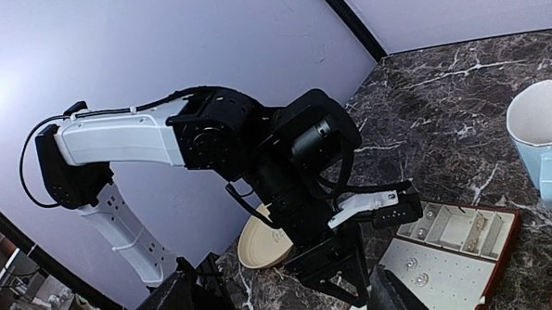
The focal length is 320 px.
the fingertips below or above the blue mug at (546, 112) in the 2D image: Below.
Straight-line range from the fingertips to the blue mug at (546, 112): 0.310 m.
